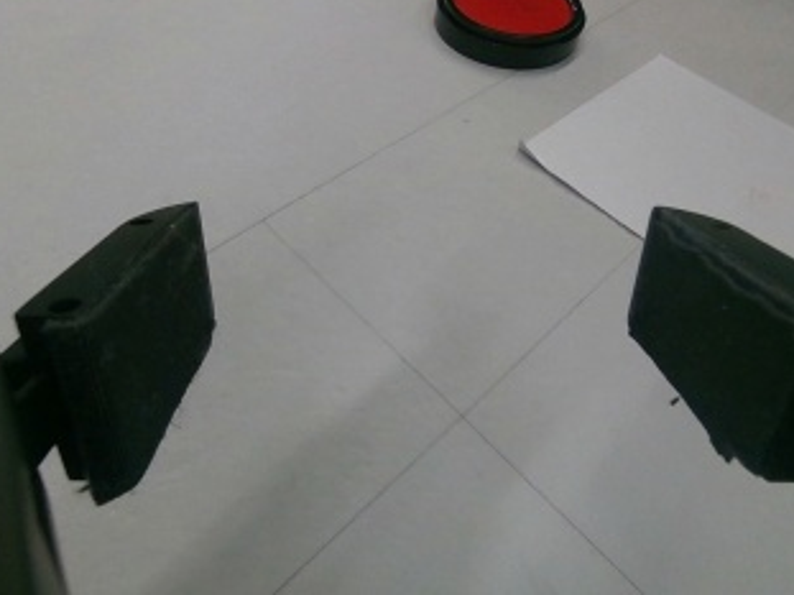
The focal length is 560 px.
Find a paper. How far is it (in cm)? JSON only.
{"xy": [665, 144], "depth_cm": 22.6}
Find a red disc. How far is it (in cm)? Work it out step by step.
Location: (522, 14)
Endpoints: (458, 8), (573, 8)
Size in the image = 573 - 458 = 115 px
Physical size ≈ 5.5 cm
Depth = focal length * physical size / size in the image = 560 * 5.5 / 115 = 26.8 cm
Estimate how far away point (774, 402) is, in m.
0.072
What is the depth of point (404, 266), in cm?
18.2
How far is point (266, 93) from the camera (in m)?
0.227
